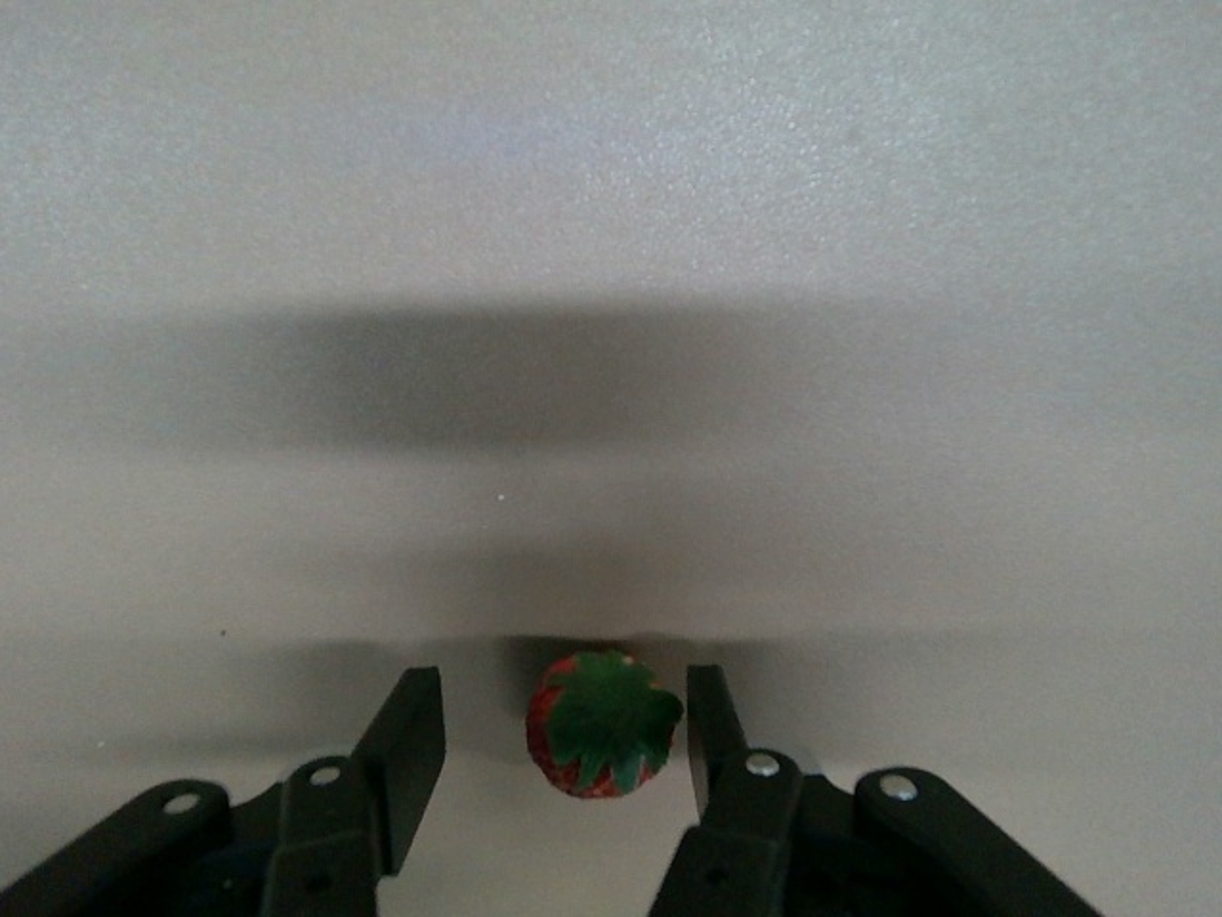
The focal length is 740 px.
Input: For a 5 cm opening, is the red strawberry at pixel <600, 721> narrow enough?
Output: yes
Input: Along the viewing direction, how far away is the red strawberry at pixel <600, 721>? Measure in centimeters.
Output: 14.8 cm
